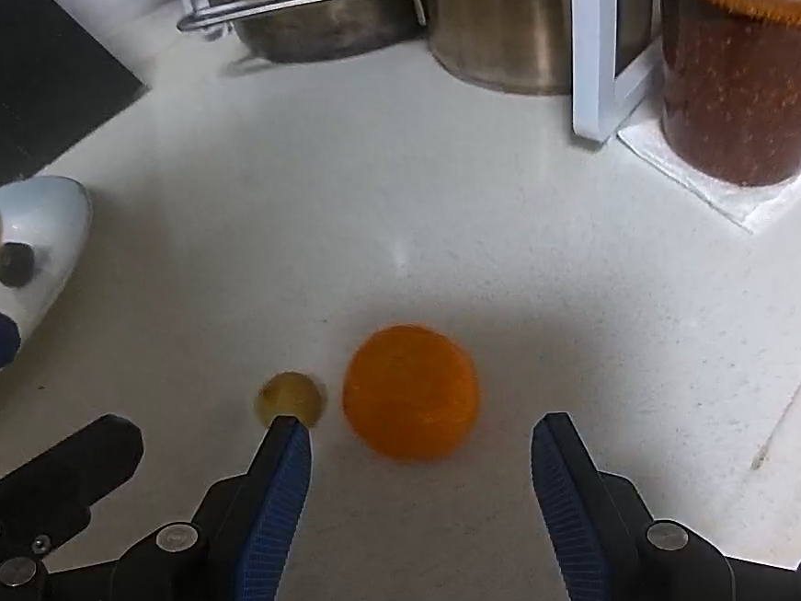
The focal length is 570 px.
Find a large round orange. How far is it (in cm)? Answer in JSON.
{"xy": [408, 399], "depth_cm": 17.3}
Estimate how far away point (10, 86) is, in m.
0.332
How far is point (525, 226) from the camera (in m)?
0.261
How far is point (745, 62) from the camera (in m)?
0.204
